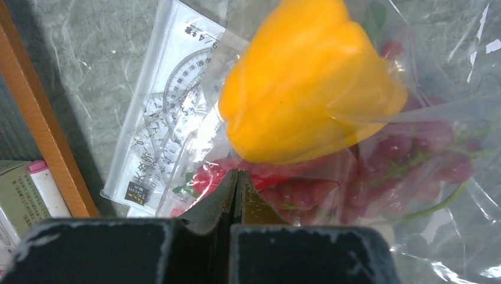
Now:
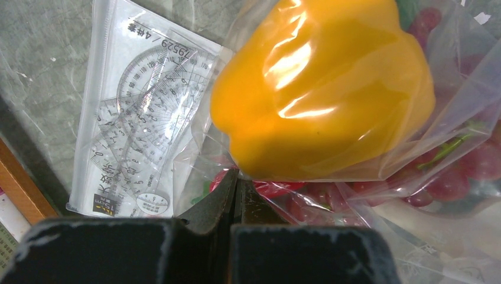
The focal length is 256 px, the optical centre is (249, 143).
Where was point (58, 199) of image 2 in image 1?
[90, 181]
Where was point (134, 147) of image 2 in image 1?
[173, 138]
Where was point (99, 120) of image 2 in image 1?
[145, 111]
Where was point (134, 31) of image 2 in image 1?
[190, 34]
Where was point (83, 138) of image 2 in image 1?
[128, 127]
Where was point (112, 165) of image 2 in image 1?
[150, 154]
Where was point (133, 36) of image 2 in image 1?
[188, 38]
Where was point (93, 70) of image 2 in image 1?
[147, 64]
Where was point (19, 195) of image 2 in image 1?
[62, 172]
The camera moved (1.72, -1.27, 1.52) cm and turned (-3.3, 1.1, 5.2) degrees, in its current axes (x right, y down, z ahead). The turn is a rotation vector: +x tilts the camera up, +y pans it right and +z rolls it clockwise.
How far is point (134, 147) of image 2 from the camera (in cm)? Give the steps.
Match in image 1: (173, 138)
Lens distortion: small
With the camera's turn undone = (173, 138) rotated by (3.3, -1.1, -5.2) degrees = (167, 130)
Disparity in x = 167 - 134 = 33 px
Pixels from centre = 167 - 249 = -82 px
Depth = (focal length * move right - pixels from centre * move ahead) / disparity = (256 * 1.72 - (-82) * 1.52) / 33 = (440.32 - (-124.64)) / 33 = 564.96 / 33 = 17.1 cm
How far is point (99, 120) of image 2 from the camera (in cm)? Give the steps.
Match in image 1: (145, 111)
Lens distortion: small
With the camera's turn undone = (145, 111) rotated by (3.3, -1.1, -5.2) degrees = (135, 106)
Disparity in x = 135 - 99 = 36 px
Pixels from centre = 135 - 249 = -114 px
Depth = (focal length * move right - pixels from centre * move ahead) / disparity = (256 * 1.72 - (-114) * 1.52) / 36 = (440.32 - (-173.28)) / 36 = 613.6 / 36 = 17.0 cm
